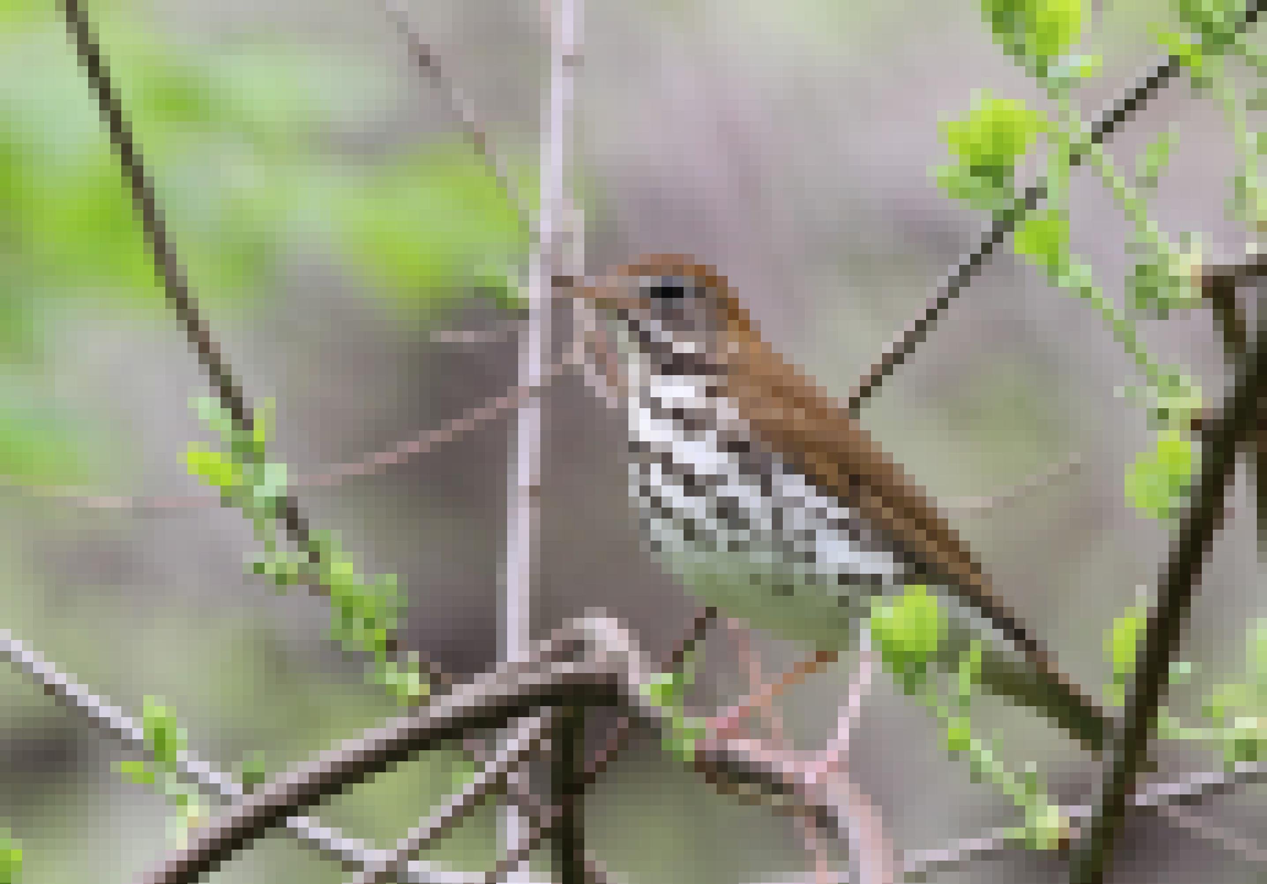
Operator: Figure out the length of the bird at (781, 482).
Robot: The actual length of the bird at (781, 482) is close to 18.0 centimetres.
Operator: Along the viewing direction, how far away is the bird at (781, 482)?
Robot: The range from the camera to the bird at (781, 482) is 56.5 centimetres.
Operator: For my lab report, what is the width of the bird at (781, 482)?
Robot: To grasp the bird at (781, 482), the gripper must open about 5.9 centimetres.
